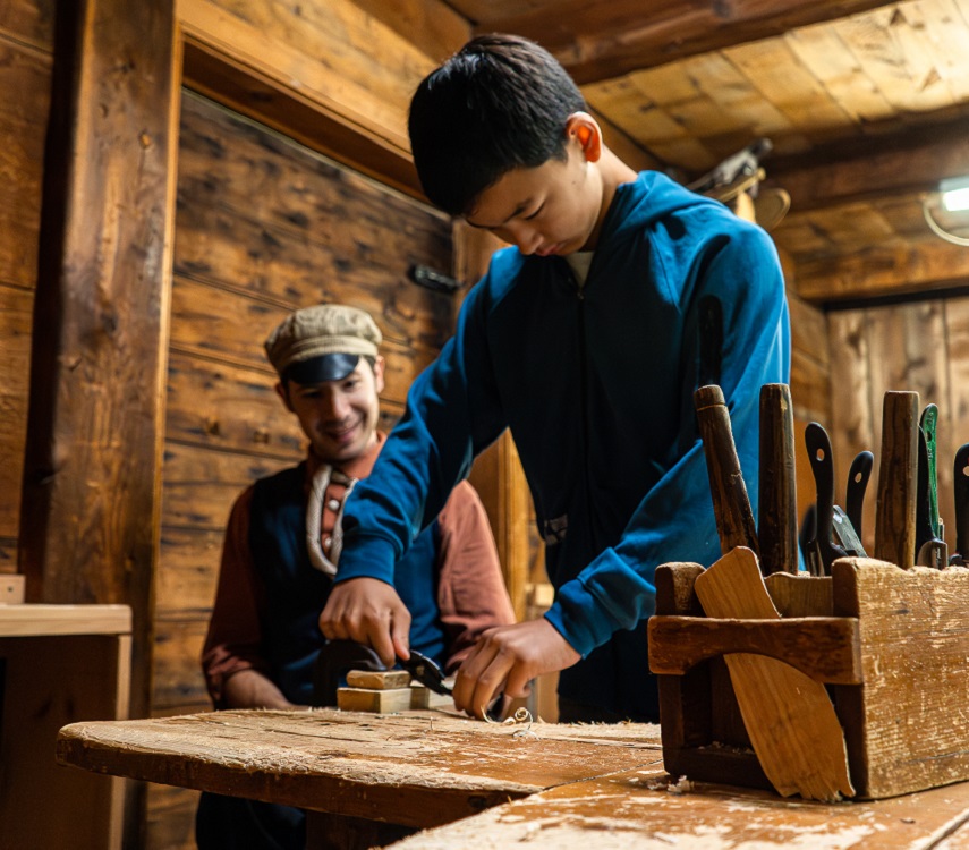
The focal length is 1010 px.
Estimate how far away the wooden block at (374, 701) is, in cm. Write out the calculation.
Edge pixels: (337, 700), (411, 700)
True size ≈ 9.7 cm
Size in the image = 411 - 337 = 74 px
Distance from the camera = focal length × true size / size in the image = 1010 × 9.7 / 74 = 132.4 cm
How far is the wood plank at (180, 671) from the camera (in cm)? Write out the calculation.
Edge pixels: (179, 619), (180, 714)
True size ≈ 25.2 cm
Size in the image = √((180 - 179)² + (714 - 619)²) = 95 px
Distance from the camera = focal length × true size / size in the image = 1010 × 25.2 / 95 = 267.9 cm
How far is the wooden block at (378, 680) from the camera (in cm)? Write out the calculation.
Edge pixels: (345, 680), (411, 680)
True size ≈ 8.8 cm
Size in the image = 411 - 345 = 66 px
Distance from the camera = focal length × true size / size in the image = 1010 × 8.8 / 66 = 134.7 cm
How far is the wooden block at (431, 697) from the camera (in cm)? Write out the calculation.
Edge pixels: (411, 698), (452, 697)
True size ≈ 5.6 cm
Size in the image = √((452 - 411)² + (698 - 697)²) = 41 px
Distance from the camera = focal length × true size / size in the image = 1010 × 5.6 / 41 = 138.0 cm
